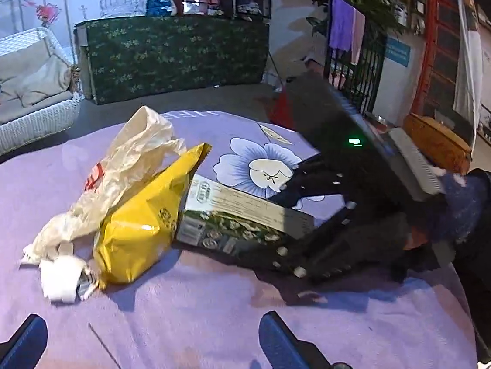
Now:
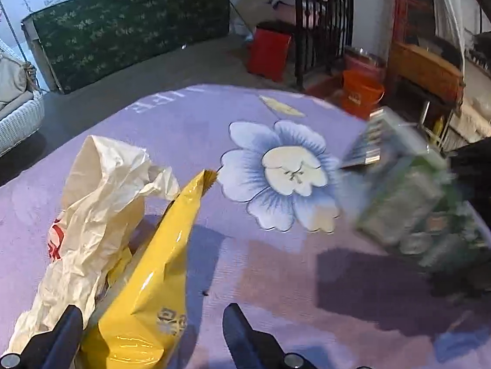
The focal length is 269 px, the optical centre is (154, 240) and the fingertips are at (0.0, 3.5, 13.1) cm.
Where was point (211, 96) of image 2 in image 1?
[223, 119]
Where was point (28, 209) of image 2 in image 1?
[73, 160]
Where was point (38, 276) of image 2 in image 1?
[72, 200]
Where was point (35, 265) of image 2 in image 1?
[71, 194]
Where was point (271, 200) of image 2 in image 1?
[249, 188]
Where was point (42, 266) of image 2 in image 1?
[78, 195]
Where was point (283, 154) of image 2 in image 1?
[266, 163]
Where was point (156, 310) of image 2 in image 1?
[159, 206]
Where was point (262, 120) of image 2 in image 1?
[256, 140]
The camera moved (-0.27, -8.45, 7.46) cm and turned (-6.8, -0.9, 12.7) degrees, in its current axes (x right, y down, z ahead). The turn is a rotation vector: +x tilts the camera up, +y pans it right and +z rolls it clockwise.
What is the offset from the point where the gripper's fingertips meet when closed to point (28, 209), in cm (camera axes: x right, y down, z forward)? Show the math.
Same point in image 1: (73, 160)
Lens distortion: large, but it has little effect on this depth
With the camera's turn undone = (73, 160) rotated by (6.8, 0.9, -12.7) degrees = (55, 145)
Parallax in y = 145 - 209 = -64 px
Pixels from centre = 145 - 240 = -95 px
Depth = (focal length * move down - pixels from centre * move ahead) / parallax = (269 * (-8.45) - (-95) * 7.46) / (-64) = (-2273.05 - (-708.7)) / (-64) = -1564.35 / (-64) = 24.4 cm
Right of the camera: about -12.5 cm
Down from the camera: about -3.1 cm
From the fingertips = (right, down, depth) - fingertips = (-12.5, -3.1, 24.4) - (0.0, 3.5, 13.1) = (-12.5, -6.6, 11.3) cm
Between the fingers? no
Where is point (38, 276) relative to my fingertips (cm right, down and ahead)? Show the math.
Same point in image 1: (72, 200)
Lens distortion: small
With the camera's turn undone = (72, 200) rotated by (6.8, 0.9, -12.7) degrees = (64, 186)
Parallax in y = 186 - 276 = -90 px
Pixels from centre = 186 - 240 = -54 px
Depth = (focal length * move down - pixels from centre * move ahead) / parallax = (269 * (-8.45) - (-54) * 7.46) / (-90) = (-2273.05 - (-402.84)) / (-90) = -1870.21 / (-90) = 20.8 cm
Right of the camera: about -9.7 cm
Down from the camera: about 3.0 cm
From the fingertips = (right, down, depth) - fingertips = (-9.7, 3.0, 20.8) - (0.0, 3.5, 13.1) = (-9.7, -0.5, 7.7) cm
Between the fingers? no
